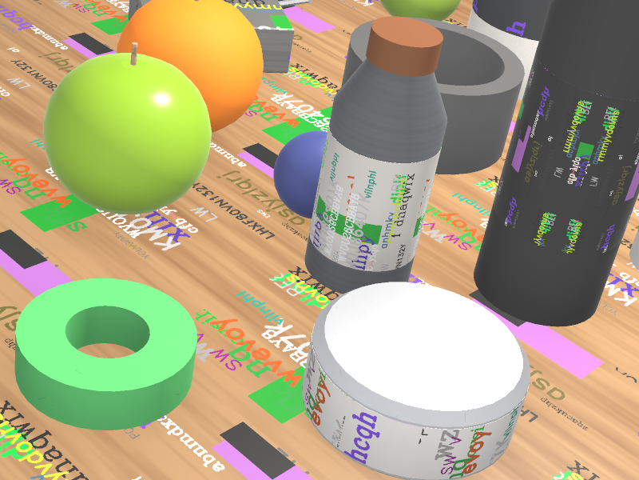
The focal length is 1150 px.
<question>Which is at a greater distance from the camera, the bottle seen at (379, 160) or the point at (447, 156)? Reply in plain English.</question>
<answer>My answer is the point at (447, 156).</answer>
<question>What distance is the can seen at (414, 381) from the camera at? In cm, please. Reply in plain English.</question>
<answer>42.0 centimetres, roughly.</answer>
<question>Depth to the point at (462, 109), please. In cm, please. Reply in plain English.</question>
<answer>It's 60.4 centimetres away.</answer>
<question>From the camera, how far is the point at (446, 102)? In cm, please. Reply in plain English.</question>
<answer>60.0 centimetres or so.</answer>
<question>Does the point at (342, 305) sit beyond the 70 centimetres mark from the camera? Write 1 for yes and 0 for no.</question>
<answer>0</answer>
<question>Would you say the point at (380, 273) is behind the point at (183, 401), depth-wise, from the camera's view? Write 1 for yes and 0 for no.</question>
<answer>1</answer>
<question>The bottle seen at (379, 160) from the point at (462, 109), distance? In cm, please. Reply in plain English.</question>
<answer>That's roughly 13.9 centimetres.</answer>
